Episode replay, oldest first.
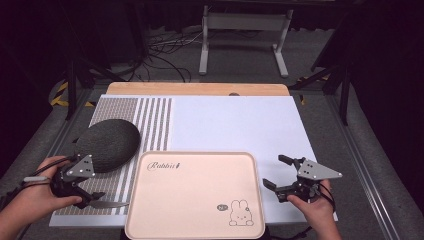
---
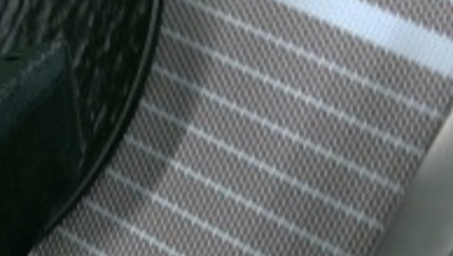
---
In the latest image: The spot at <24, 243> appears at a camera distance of 3.1 inches.
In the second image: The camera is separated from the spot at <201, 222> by 6.5 inches.
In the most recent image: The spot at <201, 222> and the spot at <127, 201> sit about 1.0 inches from each other.
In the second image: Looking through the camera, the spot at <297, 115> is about 6.2 inches away.
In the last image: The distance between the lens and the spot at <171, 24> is 6.6 inches.
